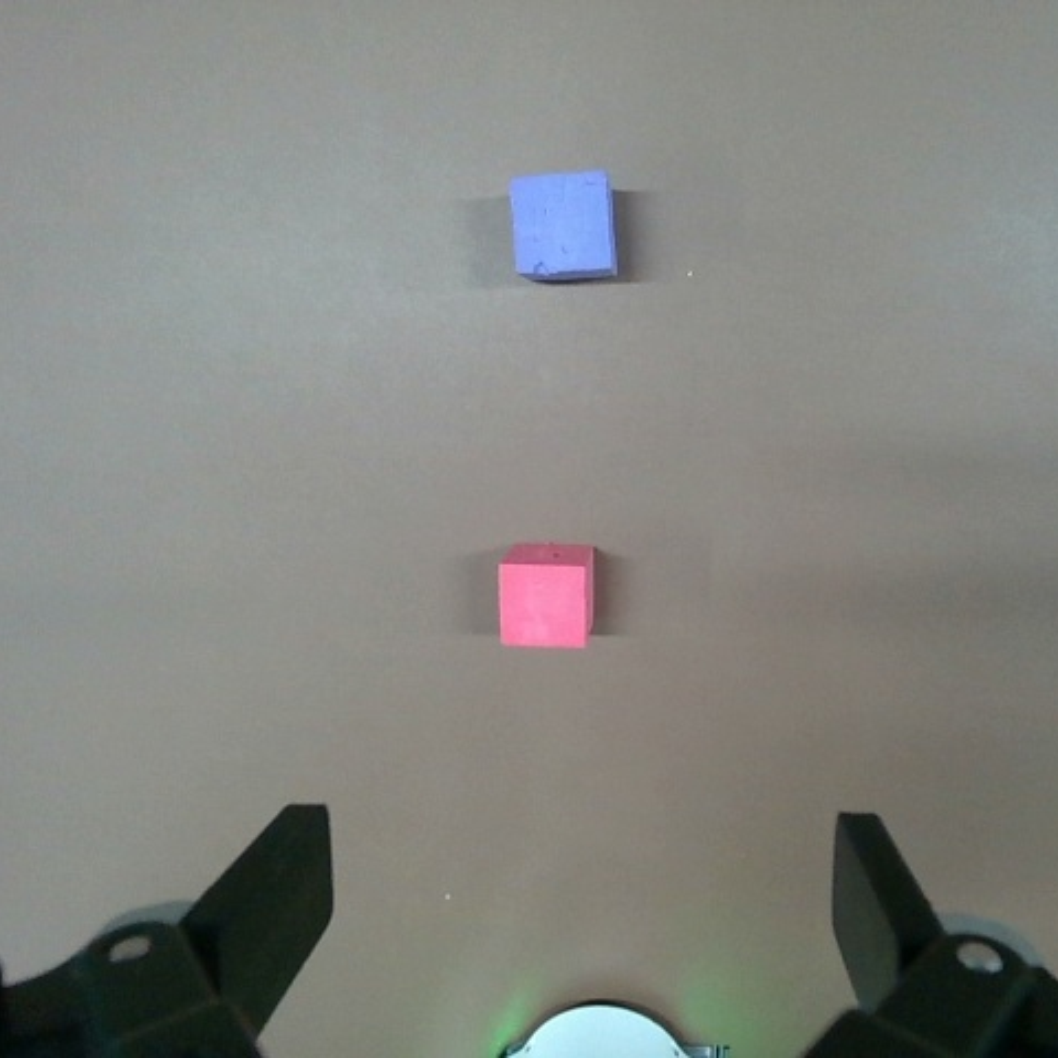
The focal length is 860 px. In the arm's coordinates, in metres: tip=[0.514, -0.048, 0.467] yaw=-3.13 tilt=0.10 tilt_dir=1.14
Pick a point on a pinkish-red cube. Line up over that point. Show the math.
Pinkish-red cube: pixel (545, 578)
Where the gripper would land: (650, 510)
Gap right in the picture ≈ -0.070 m
Gap up in the picture ≈ -0.037 m
Picture right, in the arm's axes = (cos(yaw), sin(yaw)) = (cos(-3.13), sin(-3.13)) = (-1.000, -0.012)
Picture up, in the arm's axes = (-sin(yaw), cos(yaw)) = (0.012, -1.000)
Move = gap right · picture right + gap up · picture up = -0.070 · (-1.000, -0.012) + (-0.037) · (0.012, -1.000) = (0.070, 0.038) m
Goal = tip + move = (0.514, -0.048) + (0.070, 0.038) = (0.584, -0.010) m
Distance to move = √(0.070² + 0.038²) = 0.080 m
Lined up before moving (within 0.02 m)? 0.080 ≥ 0.02, so no
